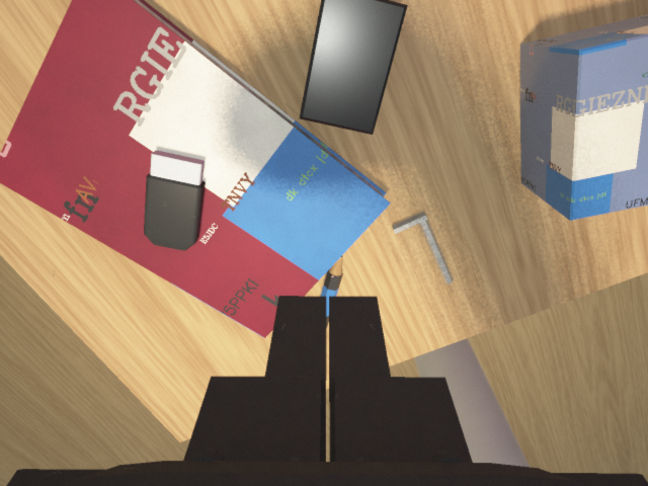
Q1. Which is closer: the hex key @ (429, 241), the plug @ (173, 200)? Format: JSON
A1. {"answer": "plug"}

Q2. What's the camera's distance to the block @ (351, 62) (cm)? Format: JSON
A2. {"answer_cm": 18.4}

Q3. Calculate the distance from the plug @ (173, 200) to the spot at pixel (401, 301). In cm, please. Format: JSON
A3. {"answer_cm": 15.2}

